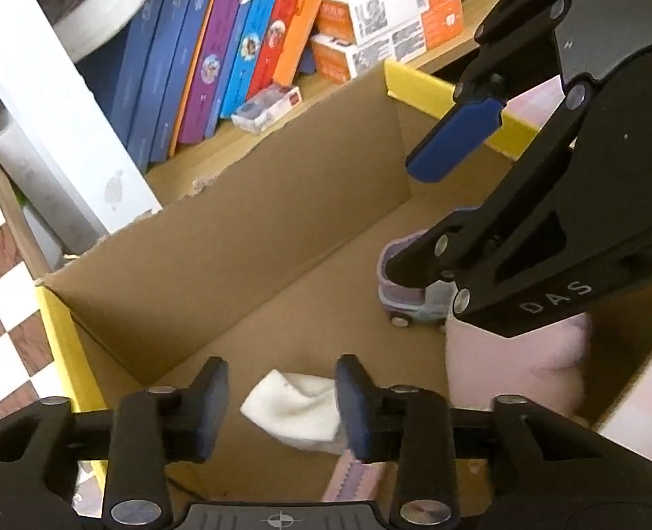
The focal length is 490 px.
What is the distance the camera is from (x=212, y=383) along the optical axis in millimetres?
114

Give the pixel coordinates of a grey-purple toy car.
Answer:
(404, 298)

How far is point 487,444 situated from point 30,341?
0.24m

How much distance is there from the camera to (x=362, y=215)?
33.3 centimetres

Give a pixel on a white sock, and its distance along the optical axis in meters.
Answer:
(298,404), 0.238 meters

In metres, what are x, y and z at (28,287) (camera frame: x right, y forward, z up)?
(-0.166, 0.241, -0.014)

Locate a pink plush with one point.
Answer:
(512,368)

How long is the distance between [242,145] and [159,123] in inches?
2.75

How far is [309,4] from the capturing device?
1.195ft

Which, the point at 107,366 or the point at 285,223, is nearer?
the point at 107,366

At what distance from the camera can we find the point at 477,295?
12.0cm

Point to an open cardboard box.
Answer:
(268,215)

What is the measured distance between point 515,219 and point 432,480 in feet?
0.25

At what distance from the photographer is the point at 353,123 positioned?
0.28 meters

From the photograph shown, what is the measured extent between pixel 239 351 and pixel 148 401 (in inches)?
8.45

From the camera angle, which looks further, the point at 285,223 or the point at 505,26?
the point at 285,223

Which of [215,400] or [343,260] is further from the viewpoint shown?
[343,260]

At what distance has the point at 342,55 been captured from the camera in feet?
1.21

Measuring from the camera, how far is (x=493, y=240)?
127 mm

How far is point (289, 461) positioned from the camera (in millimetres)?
256

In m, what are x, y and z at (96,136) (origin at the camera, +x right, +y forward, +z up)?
(-0.131, 0.255, 0.074)
